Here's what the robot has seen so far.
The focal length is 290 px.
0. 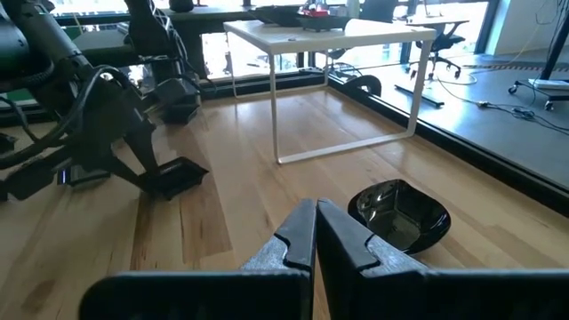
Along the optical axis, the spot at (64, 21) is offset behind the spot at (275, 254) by 2.44m.
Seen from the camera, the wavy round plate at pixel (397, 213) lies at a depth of 0.29m.
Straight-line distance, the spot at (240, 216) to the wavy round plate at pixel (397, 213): 0.16m.
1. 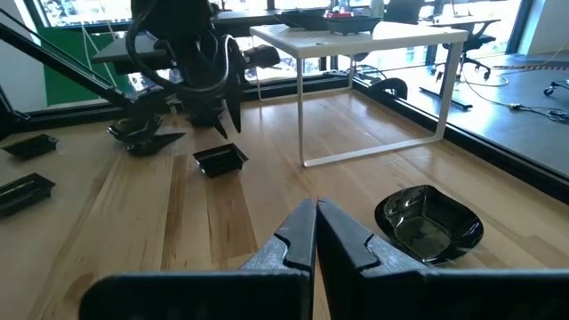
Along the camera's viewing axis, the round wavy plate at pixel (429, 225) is 0.27m out.
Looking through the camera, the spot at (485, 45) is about 3.75m away.
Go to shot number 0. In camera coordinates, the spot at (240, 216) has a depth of 0.30m.
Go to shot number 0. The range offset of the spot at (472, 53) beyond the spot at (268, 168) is 3.77m.
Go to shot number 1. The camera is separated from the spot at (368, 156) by 0.41m.
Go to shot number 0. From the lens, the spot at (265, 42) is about 0.33m away.
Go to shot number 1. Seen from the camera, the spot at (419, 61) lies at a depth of 3.72m.
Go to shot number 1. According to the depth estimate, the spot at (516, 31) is 3.81m from the camera.
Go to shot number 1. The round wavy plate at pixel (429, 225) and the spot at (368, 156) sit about 0.16m from each other.
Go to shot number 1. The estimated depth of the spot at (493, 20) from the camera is 3.12m.
